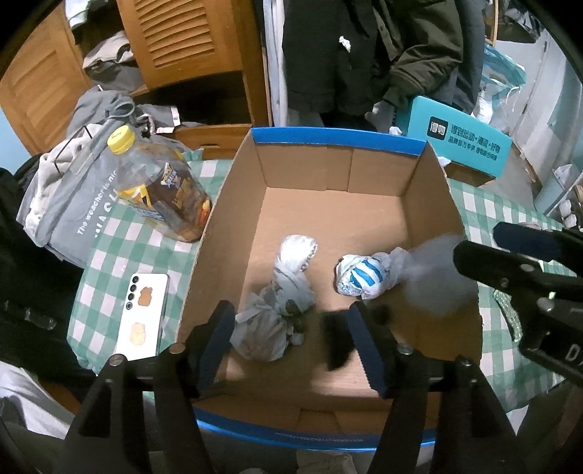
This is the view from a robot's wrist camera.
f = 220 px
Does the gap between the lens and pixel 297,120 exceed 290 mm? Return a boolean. True
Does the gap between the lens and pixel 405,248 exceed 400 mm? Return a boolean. False
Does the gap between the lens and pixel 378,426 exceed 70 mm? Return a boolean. True
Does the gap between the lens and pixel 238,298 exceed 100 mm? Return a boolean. True
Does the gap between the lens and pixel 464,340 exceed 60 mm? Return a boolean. True
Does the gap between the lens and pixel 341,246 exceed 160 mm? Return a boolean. True
